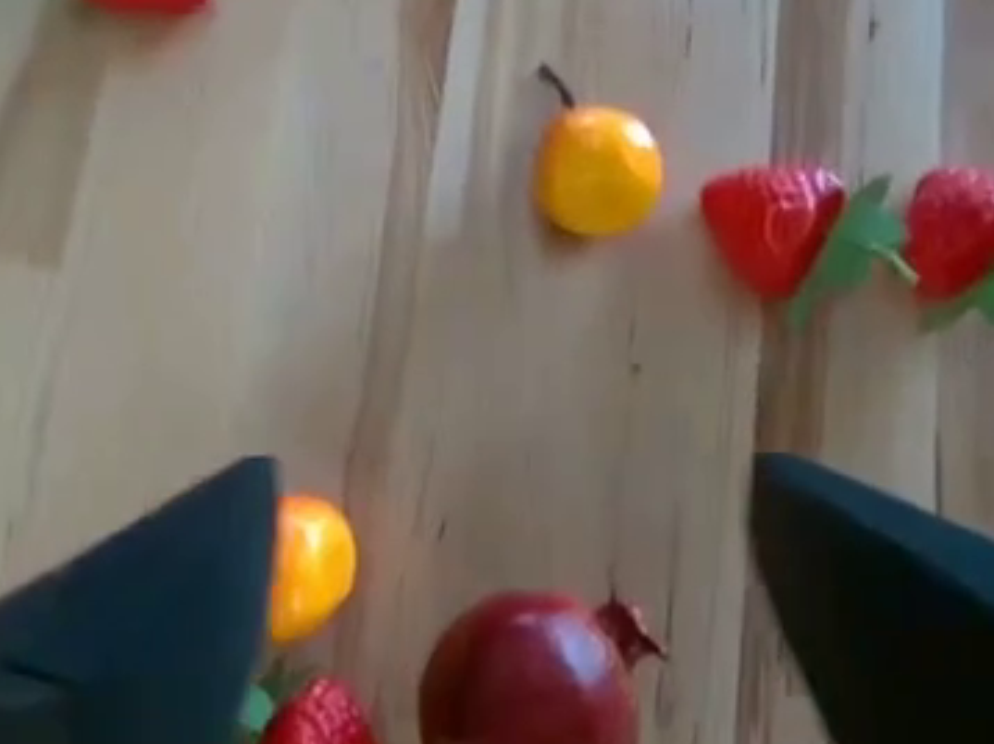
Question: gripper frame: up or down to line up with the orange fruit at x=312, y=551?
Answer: Down.

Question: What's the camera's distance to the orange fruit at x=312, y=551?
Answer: Approximately 20.0 centimetres.

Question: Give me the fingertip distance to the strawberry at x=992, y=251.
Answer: Approximately 15.2 centimetres.

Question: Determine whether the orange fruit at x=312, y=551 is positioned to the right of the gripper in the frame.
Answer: No.

